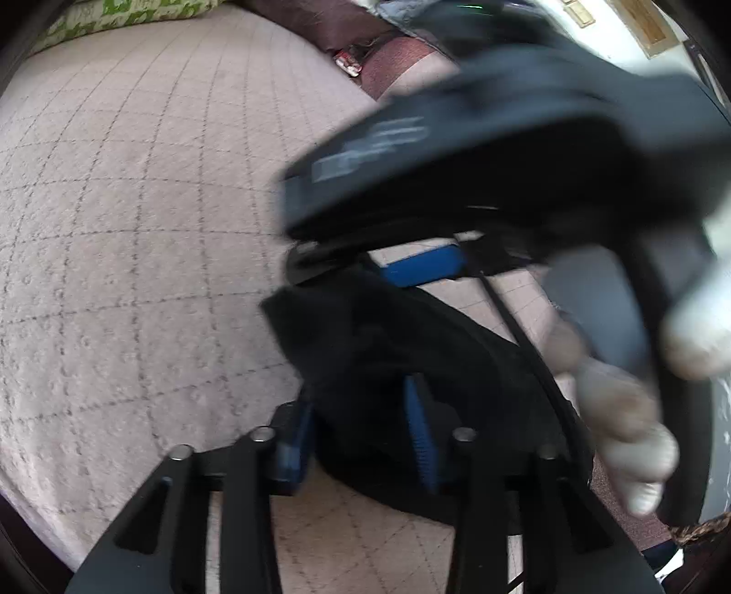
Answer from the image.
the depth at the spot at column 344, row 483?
0.108 metres
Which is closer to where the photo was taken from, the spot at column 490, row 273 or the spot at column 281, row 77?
The spot at column 490, row 273
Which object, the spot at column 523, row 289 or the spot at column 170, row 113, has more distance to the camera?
The spot at column 523, row 289
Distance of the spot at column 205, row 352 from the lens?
0.094 metres
